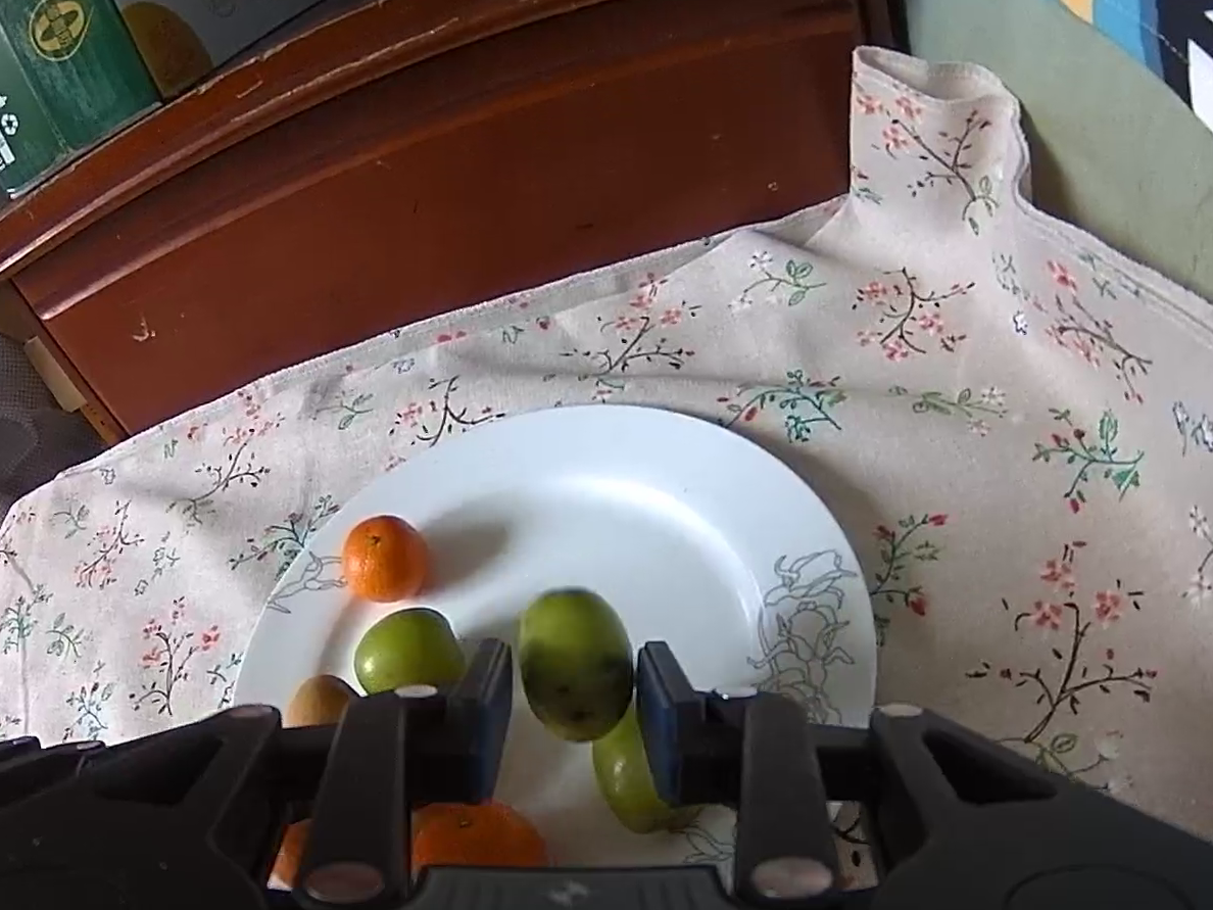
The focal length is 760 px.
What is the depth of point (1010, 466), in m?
0.22
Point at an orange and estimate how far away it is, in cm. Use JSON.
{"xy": [386, 560], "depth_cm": 24.4}
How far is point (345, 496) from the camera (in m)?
0.31
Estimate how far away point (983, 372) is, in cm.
24.8
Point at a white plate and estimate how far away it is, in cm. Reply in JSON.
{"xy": [716, 556], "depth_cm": 23.1}
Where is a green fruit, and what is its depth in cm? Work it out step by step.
Position in the image: (574, 642)
Edge pixels: (567, 589), (586, 741)
Apparent size = √((586 − 567)² + (741 − 589)²) = 153 px
True size ≈ 2.9 cm
Depth = focal length × true size / apparent size = 760 × 2.9 / 153 = 14.4 cm
